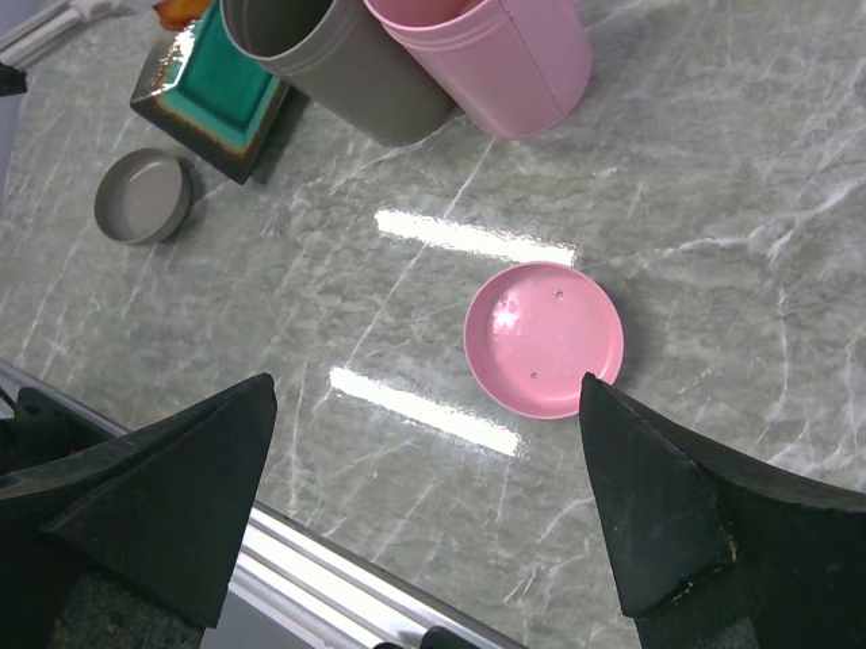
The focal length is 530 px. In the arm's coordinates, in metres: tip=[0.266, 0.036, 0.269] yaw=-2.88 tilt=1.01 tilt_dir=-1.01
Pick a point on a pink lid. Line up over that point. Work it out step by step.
Pink lid: at (543, 325)
Spot straight below the gripper: (595, 370)
Error right in the picture ~ -0.035 m
Error up in the picture ~ 0.033 m
Picture right, in the arm's axes = (cos(yaw), sin(yaw)) = (cos(-2.88), sin(-2.88)) = (-0.966, -0.259)
Picture up, in the arm's axes = (-sin(yaw), cos(yaw)) = (0.259, -0.966)
Move = error right * picture right + error up * picture up = -0.035 * (-0.966, -0.259) + 0.033 * (0.259, -0.966) = (0.042, -0.023) m
Goal = tip + move = (0.266, 0.036) + (0.042, -0.023) = (0.308, 0.013) m
Distance to move = sqrt(0.042**2 + (-0.023)**2) = 0.048 m
Lined up before moving (within 0.02 m)? 0.048 >= 0.02, so no
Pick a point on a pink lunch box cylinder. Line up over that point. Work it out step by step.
Pink lunch box cylinder: at (512, 60)
Spot straight below the gripper: (595, 370)
Error right in the picture ~ -0.025 m
Error up in the picture ~ 0.184 m
Picture right, in the arm's axes = (cos(yaw), sin(yaw)) = (cos(-2.88), sin(-2.88)) = (-0.966, -0.259)
Picture up, in the arm's axes = (-sin(yaw), cos(yaw)) = (0.259, -0.966)
Move = error right * picture right + error up * picture up = -0.025 * (-0.966, -0.259) + 0.184 * (0.259, -0.966) = (0.072, -0.171) m
Goal = tip + move = (0.266, 0.036) + (0.072, -0.171) = (0.338, -0.135) m
Distance to move = sqrt(0.072**2 + (-0.171)**2) = 0.186 m
Lined up before moving (within 0.02 m)? 0.186 >= 0.02, so no
